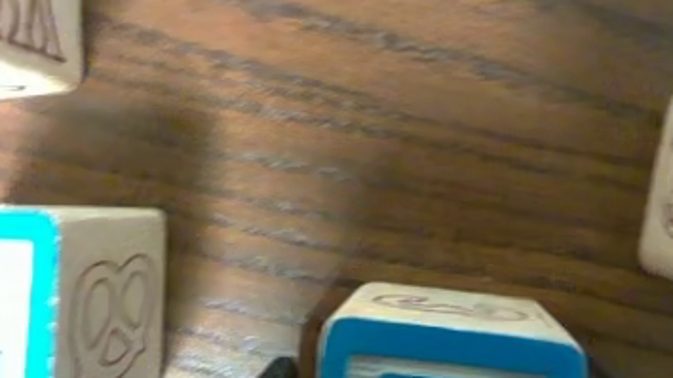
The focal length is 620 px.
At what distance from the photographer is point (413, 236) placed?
100 mm

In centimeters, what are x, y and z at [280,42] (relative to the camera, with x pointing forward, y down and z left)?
(10.5, -2.5, 0.9)

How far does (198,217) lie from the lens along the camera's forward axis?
106 mm

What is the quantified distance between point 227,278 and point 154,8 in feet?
0.156

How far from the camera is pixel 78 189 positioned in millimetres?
110

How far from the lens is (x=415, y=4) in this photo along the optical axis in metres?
0.102

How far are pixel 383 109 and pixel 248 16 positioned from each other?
28mm

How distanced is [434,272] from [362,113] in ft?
0.094

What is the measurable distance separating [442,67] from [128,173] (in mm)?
56

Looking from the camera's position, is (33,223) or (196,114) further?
(196,114)

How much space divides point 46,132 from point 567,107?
88 mm

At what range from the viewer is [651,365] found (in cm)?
9.3

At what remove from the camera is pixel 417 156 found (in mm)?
101

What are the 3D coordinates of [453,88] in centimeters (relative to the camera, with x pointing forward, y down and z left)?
(10.0, -1.7, -1.9)

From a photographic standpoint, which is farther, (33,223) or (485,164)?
(485,164)

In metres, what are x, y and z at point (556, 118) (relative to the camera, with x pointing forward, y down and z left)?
(0.097, -0.011, -0.036)

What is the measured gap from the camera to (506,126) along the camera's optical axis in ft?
0.323

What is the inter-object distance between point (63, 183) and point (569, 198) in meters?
0.085

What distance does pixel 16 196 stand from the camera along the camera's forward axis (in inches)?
4.39

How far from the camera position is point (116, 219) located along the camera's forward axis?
0.091m
